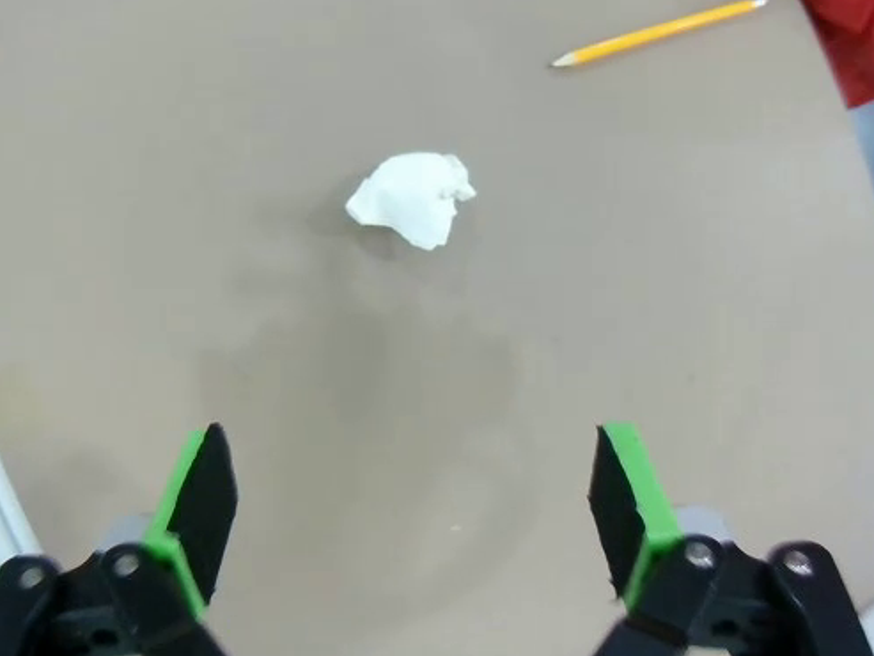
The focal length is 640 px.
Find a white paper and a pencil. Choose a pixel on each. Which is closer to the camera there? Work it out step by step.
White paper: at (412, 194), depth: about 30.6 cm
Pencil: at (738, 7), depth: about 37.1 cm
Depths: 30.6 < 37.1
Answer: white paper
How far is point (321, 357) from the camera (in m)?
0.327
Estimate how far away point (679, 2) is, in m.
0.371
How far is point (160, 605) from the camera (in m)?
0.080
